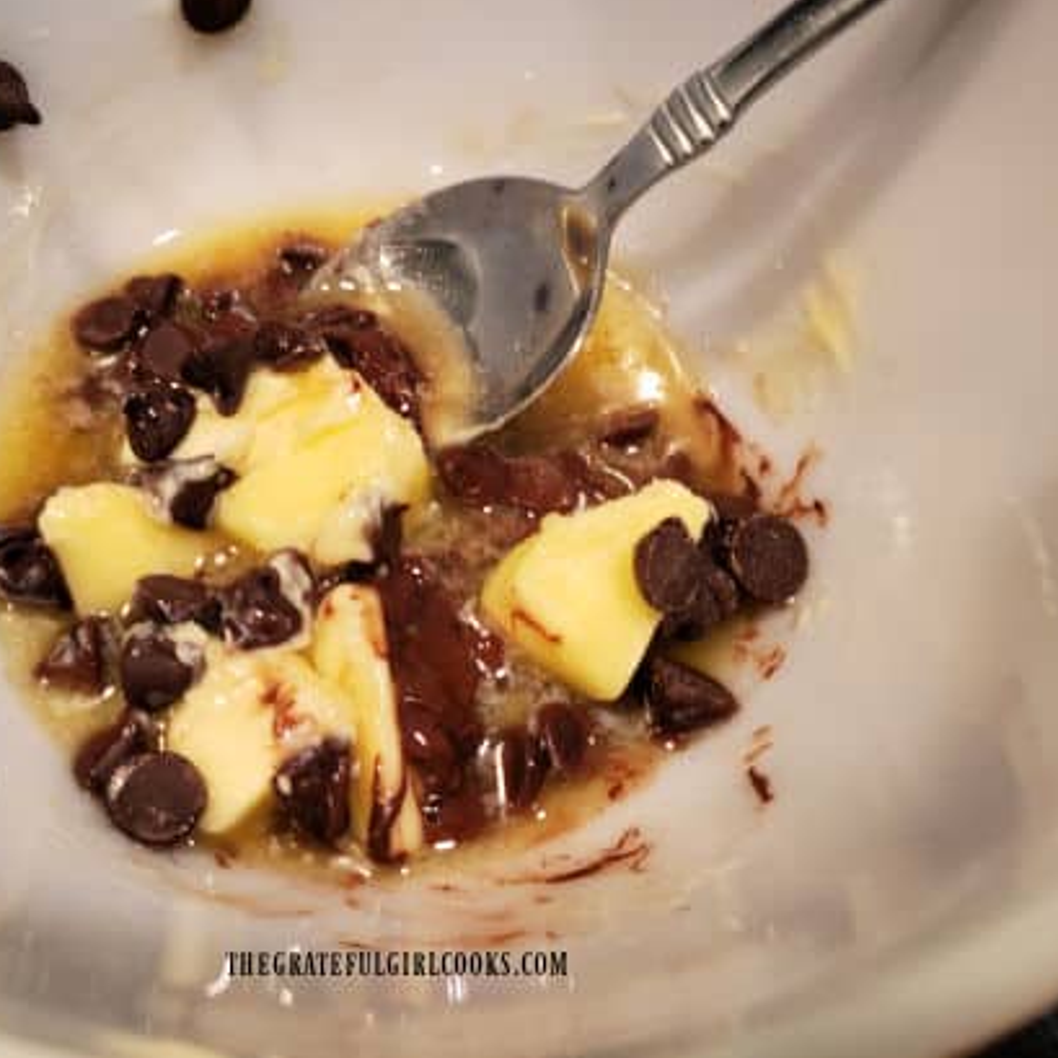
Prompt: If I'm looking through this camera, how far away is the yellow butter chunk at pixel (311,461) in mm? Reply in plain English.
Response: Roughly 283 millimeters from the viewpoint.

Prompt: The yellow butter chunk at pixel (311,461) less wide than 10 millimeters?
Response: no

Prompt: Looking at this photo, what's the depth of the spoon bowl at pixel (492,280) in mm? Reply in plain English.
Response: About 301 millimeters from the camera.

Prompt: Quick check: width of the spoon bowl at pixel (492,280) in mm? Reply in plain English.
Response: Roughly 34 millimeters.

